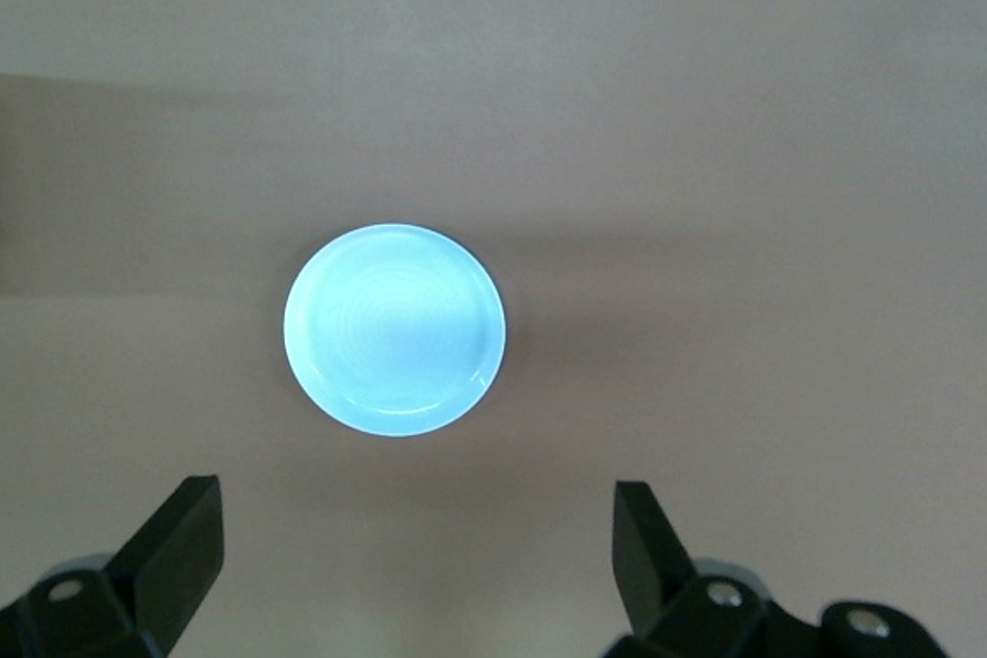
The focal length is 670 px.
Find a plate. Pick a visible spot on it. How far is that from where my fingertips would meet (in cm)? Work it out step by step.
Where the fingertips would meet: pixel (424, 498), depth ≈ 16.4 cm
Plate: pixel (392, 313), depth ≈ 58.1 cm
Ahead = object depth − fingertip depth = 58.1 − 16.4 = 41.7 cm
Right of the fingertips ≈ -5.5 cm
Down from the fingertips ≈ -0.9 cm
Straight-line distance = √(ahead² + right² + down²) = √(41.7² + (-5.5)² + (-0.9)²) = 42.1 cm
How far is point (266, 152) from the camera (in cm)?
55.5
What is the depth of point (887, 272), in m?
0.579
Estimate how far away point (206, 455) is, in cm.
60.5
